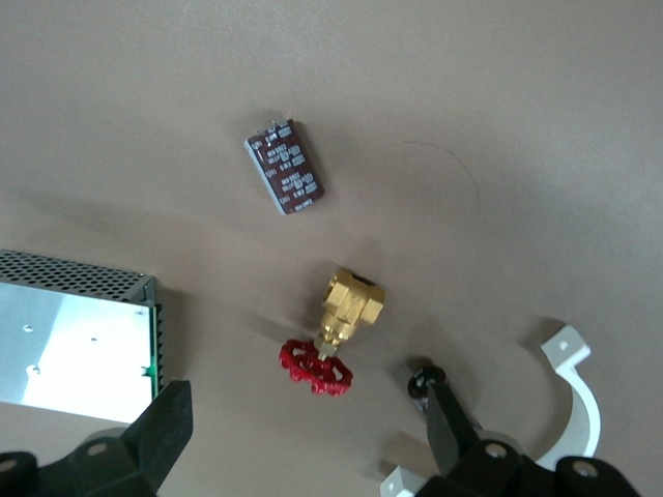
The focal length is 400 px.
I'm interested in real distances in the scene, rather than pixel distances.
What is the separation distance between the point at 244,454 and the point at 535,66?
13.68 inches

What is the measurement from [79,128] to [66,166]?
26 millimetres

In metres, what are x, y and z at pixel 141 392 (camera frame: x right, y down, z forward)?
(-0.129, 0.094, 0.266)

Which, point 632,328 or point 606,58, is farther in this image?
point 632,328

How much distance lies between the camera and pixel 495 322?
276 mm

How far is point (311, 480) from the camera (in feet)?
1.12

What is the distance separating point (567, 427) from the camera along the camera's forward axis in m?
0.31

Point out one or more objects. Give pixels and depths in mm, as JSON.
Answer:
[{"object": "red handwheel", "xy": [333, 379], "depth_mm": 253}, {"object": "white curved clamp", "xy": [580, 399], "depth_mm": 267}, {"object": "grey metal box", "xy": [74, 337], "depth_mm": 251}]

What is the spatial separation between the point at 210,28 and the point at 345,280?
161 mm

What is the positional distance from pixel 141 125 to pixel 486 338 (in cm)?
26.3

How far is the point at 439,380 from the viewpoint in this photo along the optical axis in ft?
0.92

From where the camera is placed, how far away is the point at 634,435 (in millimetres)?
307

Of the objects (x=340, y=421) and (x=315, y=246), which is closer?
(x=315, y=246)

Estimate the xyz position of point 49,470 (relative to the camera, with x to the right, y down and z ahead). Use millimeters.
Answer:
(-73, 56, 102)

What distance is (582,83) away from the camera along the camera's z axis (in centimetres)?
21.7

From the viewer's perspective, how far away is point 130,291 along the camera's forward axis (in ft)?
0.83

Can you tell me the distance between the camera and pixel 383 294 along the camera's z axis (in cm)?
25.9

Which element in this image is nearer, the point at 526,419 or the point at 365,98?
the point at 365,98
